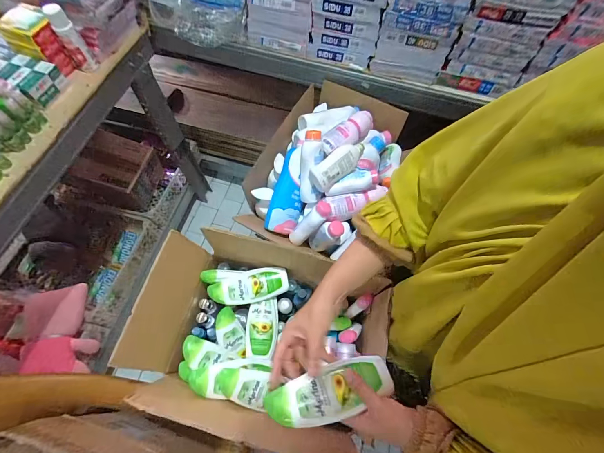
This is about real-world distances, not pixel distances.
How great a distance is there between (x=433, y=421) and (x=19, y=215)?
140.9 cm

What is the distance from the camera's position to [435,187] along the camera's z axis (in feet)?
1.199

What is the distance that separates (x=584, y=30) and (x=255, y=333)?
905 millimetres

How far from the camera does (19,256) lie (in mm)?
1144

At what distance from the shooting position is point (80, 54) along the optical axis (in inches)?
26.83

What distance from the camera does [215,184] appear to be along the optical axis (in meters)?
1.460

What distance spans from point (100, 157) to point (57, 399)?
2.603ft

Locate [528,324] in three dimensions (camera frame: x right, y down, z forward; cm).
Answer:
(16.4, 7.1, 21.4)

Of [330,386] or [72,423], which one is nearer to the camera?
[330,386]

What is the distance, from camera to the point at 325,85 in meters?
0.820

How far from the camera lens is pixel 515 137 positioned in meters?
0.242

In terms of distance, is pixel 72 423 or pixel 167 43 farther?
pixel 167 43

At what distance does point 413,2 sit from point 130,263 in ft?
3.851

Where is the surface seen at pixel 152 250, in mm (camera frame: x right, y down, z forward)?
(-585, 92, 1159)

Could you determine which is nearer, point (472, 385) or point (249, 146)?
point (472, 385)

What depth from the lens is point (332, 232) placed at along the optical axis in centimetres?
62.2

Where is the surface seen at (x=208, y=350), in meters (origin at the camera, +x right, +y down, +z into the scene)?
(-0.184, 0.242, 0.581)

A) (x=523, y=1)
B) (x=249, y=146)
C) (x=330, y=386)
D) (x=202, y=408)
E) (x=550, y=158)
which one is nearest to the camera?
(x=550, y=158)

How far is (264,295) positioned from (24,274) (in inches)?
44.39

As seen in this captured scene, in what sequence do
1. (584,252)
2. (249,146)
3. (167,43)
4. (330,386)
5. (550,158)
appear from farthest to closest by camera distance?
(249,146) → (167,43) → (330,386) → (550,158) → (584,252)

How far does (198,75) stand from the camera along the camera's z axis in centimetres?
135.4

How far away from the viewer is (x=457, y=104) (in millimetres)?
774

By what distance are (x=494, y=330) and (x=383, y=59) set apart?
27.53 inches
